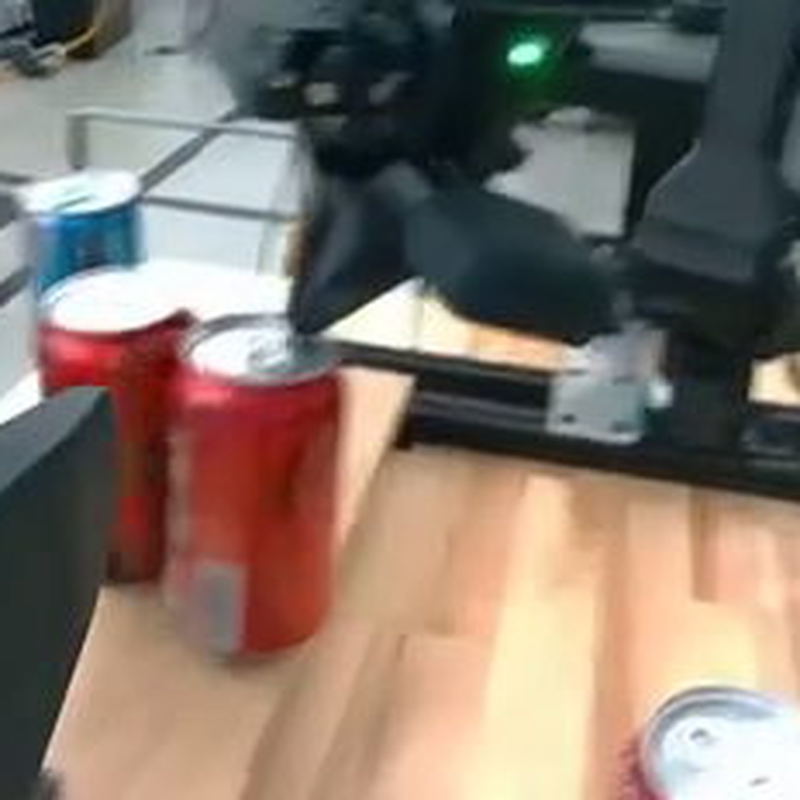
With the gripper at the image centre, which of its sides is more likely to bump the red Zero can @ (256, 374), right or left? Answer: Left.
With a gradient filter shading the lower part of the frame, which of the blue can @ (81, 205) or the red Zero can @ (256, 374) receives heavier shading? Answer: The red Zero can.
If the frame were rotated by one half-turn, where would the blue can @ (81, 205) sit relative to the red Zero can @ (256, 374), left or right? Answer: Right.
